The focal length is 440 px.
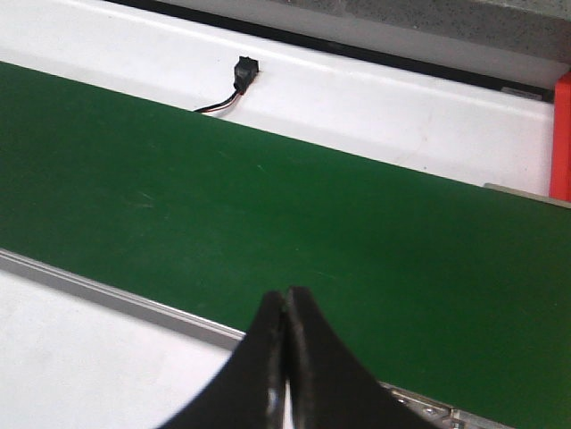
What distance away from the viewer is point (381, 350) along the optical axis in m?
0.249

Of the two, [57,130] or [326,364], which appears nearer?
[326,364]

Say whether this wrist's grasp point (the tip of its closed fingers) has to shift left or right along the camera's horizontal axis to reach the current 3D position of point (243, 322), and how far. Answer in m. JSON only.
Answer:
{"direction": "left", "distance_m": 0.028}

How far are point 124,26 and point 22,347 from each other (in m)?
0.350

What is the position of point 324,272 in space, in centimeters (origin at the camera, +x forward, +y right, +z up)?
(27.4, 2.2, -4.2)

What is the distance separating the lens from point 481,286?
26.6 centimetres

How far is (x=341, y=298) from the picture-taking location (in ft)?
0.870

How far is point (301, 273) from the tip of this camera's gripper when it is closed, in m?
0.157

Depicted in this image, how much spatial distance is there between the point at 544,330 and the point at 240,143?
0.229m

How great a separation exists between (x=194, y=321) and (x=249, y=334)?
18.6 cm

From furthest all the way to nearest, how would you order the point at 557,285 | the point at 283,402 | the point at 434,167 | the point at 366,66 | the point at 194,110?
the point at 366,66 > the point at 194,110 > the point at 434,167 > the point at 557,285 > the point at 283,402

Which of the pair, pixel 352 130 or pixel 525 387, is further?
pixel 352 130

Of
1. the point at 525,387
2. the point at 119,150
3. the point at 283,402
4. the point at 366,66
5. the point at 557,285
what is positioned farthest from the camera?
the point at 366,66

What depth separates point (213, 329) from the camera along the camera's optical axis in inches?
10.32

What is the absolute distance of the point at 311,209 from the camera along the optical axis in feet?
0.972

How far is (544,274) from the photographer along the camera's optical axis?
0.882ft

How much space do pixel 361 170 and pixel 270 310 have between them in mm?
222

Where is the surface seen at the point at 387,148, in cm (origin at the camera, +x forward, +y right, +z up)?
(40.2, 9.1, 5.2)

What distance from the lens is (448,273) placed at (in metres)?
0.271

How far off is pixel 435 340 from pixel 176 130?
9.12 inches

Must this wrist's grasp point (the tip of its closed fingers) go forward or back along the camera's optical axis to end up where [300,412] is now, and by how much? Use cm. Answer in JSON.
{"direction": "back", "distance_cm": 4.2}

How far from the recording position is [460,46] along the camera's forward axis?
1.376ft

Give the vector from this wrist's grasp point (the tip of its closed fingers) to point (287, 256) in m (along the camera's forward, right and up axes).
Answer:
(0.163, -0.001, -0.001)

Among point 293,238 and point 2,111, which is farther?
point 2,111

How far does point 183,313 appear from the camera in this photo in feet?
0.869

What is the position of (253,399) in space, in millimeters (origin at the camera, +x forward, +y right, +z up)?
(68, -5, -30)

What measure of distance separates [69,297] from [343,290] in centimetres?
21.6
